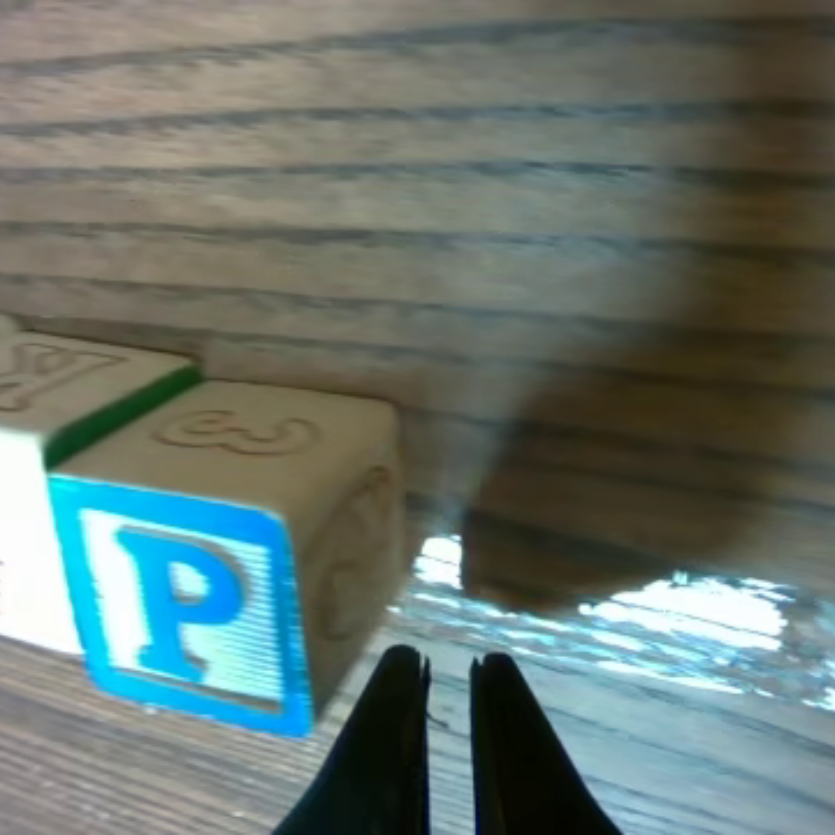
check: width of the wooden cube at (230, 506) < 1 inch? (Y/N)
N
How far does the wooden cube at (230, 506) lie from the point of view of this shot in inches? Spell it out.
three inches
